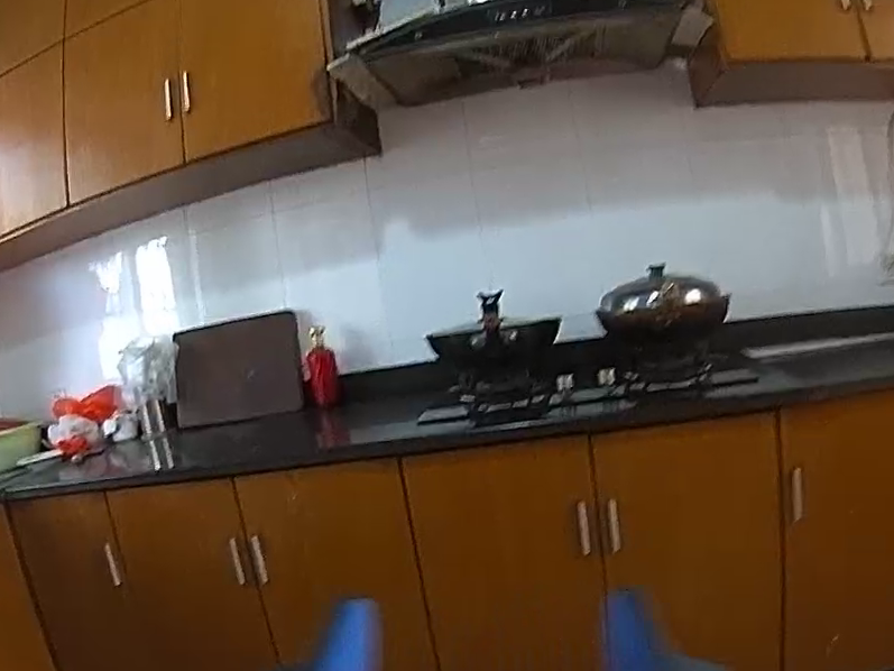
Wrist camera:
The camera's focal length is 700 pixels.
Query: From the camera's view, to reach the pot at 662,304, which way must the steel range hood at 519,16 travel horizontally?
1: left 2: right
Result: 2: right
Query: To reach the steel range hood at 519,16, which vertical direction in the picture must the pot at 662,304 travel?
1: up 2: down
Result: 1: up
